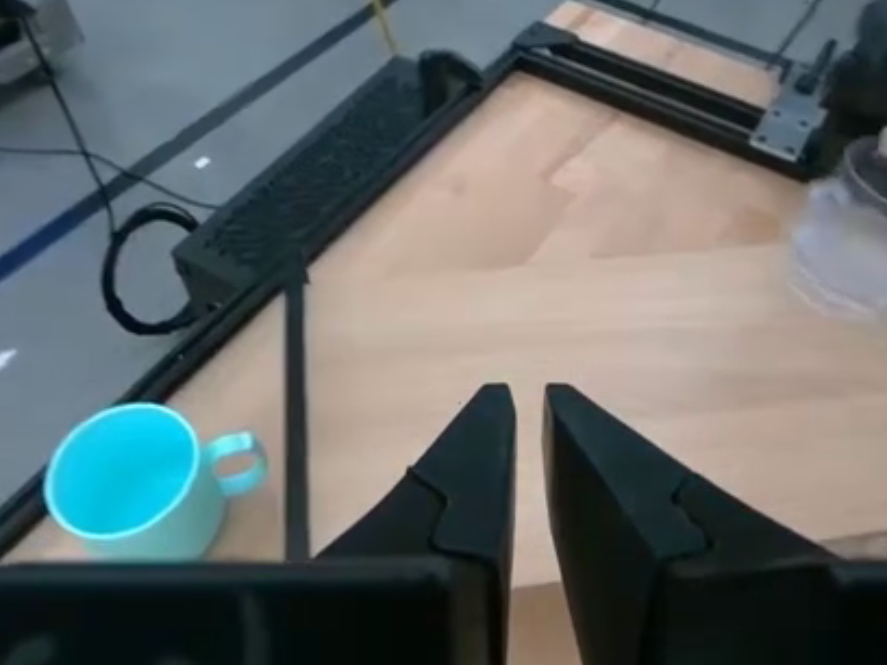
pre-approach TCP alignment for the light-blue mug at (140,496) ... 230 mm to the left / 230 mm down.
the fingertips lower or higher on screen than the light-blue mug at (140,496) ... Higher.
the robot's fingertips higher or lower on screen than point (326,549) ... Higher.
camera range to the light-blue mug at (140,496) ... 469 mm.
